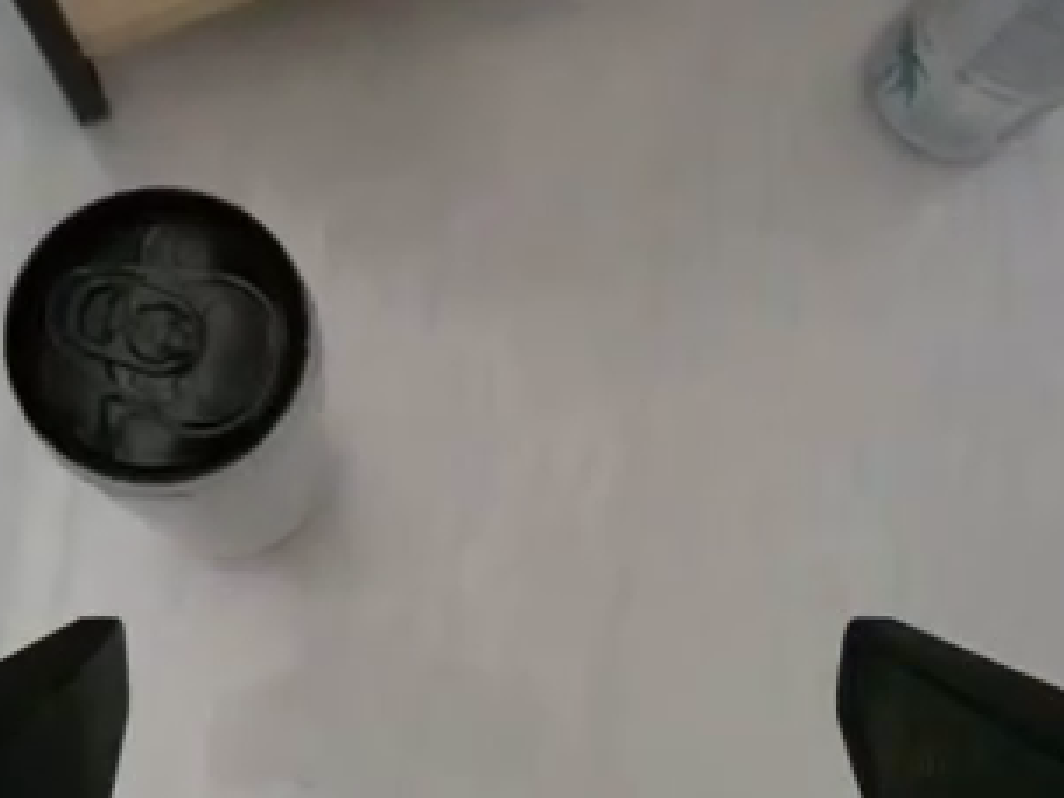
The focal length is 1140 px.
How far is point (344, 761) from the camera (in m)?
0.339
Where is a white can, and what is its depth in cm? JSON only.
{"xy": [162, 330], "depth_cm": 19.7}
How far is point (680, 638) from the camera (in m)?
0.347
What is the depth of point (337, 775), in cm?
33.8
